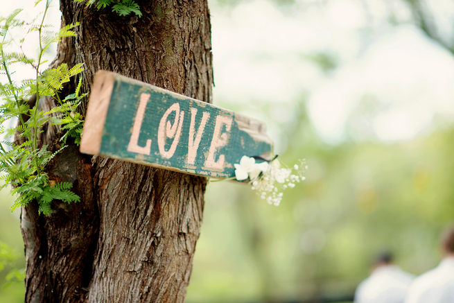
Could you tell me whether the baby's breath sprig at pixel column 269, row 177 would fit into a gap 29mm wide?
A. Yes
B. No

B.

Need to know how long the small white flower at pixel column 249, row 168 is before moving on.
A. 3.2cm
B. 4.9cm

B.

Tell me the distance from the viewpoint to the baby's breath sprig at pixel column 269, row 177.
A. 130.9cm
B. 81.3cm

B.

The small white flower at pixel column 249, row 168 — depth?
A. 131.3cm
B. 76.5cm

B.

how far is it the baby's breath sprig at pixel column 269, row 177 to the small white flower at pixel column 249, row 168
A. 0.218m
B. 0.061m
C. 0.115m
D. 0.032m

B.

